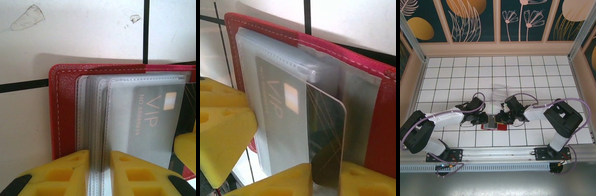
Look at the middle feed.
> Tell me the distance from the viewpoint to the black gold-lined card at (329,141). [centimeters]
Roughly 7.6 centimeters.
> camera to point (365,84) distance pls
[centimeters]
Roughly 6.8 centimeters.
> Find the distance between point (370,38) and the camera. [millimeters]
Roughly 65 millimeters.
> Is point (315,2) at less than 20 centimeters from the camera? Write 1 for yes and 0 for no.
1
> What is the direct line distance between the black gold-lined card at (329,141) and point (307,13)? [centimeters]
Roughly 5.0 centimeters.
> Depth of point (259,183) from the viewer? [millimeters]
Roughly 74 millimeters.
